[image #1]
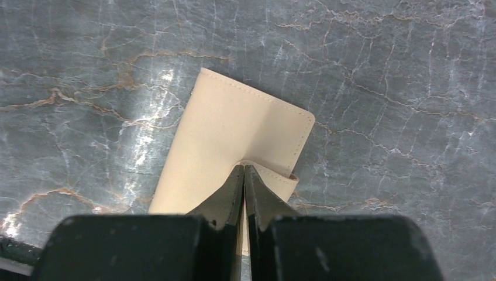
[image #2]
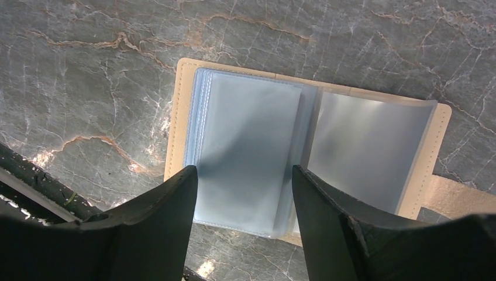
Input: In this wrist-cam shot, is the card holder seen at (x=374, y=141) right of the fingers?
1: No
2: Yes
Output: 2
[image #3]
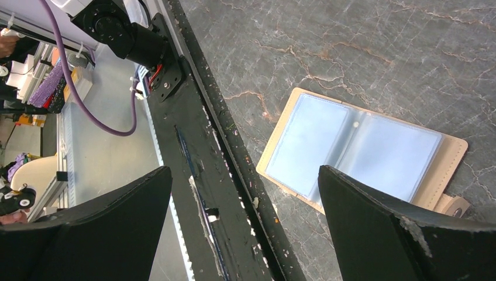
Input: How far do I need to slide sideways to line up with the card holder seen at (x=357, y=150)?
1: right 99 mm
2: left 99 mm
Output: 1
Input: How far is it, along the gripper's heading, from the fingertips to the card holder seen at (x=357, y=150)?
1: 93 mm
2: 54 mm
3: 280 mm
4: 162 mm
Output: 2
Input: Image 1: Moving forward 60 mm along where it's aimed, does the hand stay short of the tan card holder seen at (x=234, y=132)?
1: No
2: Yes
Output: 1
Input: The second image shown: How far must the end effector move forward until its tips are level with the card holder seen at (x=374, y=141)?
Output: 8 mm
